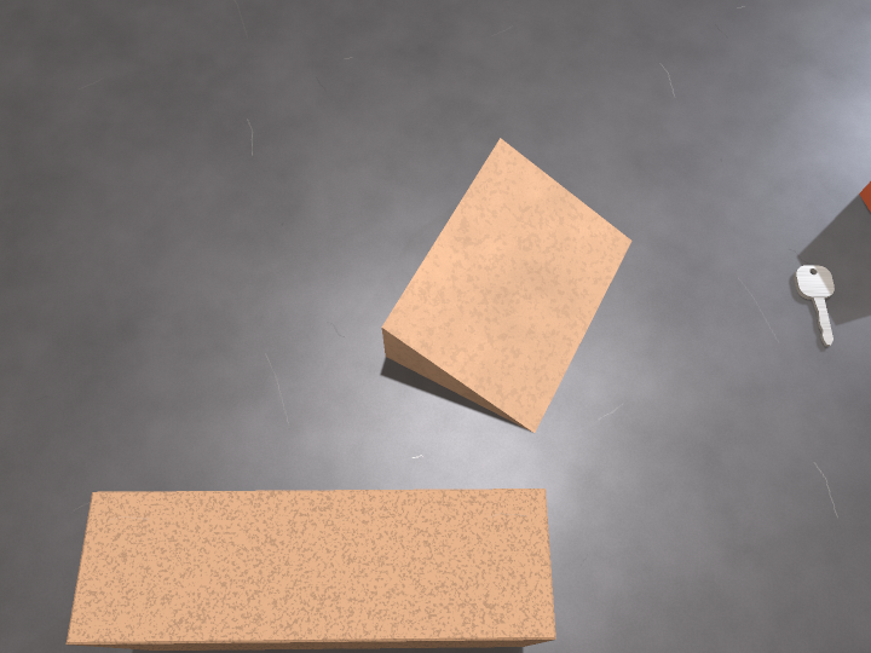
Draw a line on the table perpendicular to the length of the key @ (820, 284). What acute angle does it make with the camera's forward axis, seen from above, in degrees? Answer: 90
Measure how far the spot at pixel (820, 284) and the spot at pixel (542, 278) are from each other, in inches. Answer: 6.0
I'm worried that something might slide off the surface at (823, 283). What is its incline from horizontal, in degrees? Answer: 0
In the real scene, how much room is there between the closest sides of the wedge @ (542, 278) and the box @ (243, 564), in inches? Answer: 1.9
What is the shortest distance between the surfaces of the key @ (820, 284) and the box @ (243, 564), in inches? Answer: 7.5
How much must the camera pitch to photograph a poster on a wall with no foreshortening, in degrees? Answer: 66
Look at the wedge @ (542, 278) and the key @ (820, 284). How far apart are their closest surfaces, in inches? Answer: 3.5
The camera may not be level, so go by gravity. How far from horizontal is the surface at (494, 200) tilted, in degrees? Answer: 24
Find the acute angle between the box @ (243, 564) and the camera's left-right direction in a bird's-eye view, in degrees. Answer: 1
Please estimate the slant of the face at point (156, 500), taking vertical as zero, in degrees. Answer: 89
